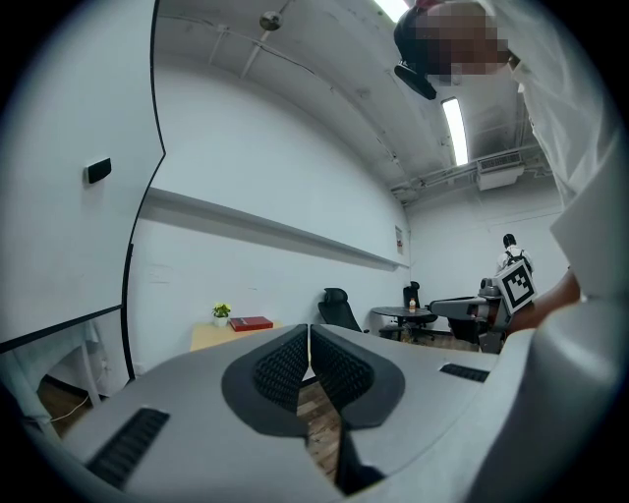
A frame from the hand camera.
Who is nearer to the camera, the red notebook seen at (253, 323) or the yellow table seen at (212, 336)?
(a) the red notebook (b) the yellow table
(b) the yellow table
Does the small potted plant seen at (223, 310) lie beyond 1900 mm of the camera?
(a) Yes (b) No
(b) No
How far off is point (265, 148) from whoever took this picture?
(a) 2233 mm (b) 246 mm (c) 1070 mm (d) 513 mm
(c) 1070 mm
distance the red notebook seen at (253, 323) and the small potted plant seen at (223, 310)
(a) 324 mm (b) 196 mm
(b) 196 mm
distance camera point (228, 329)
(a) 751 mm (b) 1400 mm
(a) 751 mm
How far is the yellow table seen at (212, 336) away from point (358, 275)?
(a) 1629 mm (b) 3179 mm (c) 6205 mm (d) 835 mm
(a) 1629 mm
What depth would a depth sensor at the camera report for point (366, 272)?
(a) 1959 mm (b) 3942 mm (c) 974 mm
(a) 1959 mm
Depth of point (358, 275) from the viewer?
(a) 2866 mm (b) 1827 mm
(b) 1827 mm
